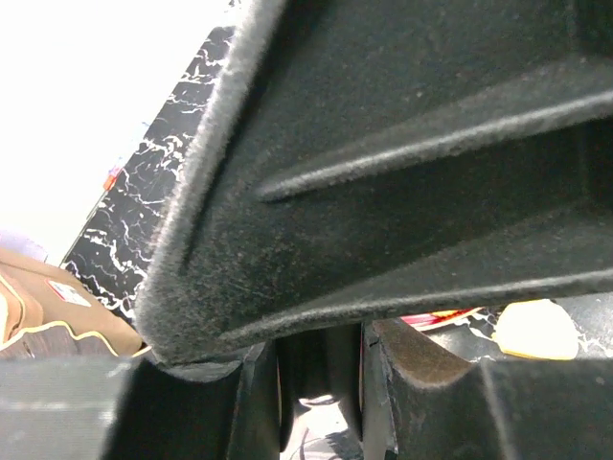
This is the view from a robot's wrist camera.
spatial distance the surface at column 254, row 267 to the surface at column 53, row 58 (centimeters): 62
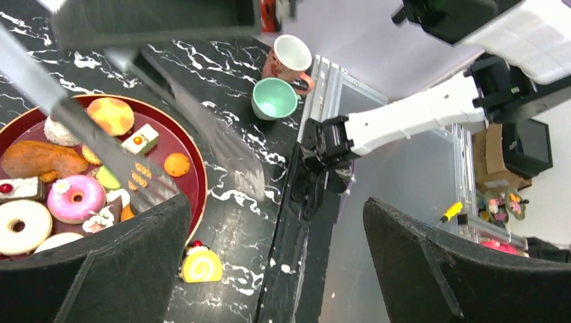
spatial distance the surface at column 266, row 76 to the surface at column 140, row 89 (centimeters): 25
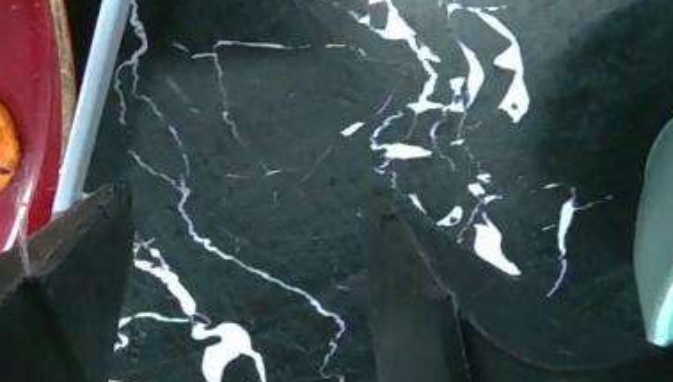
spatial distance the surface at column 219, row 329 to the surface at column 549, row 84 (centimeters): 12
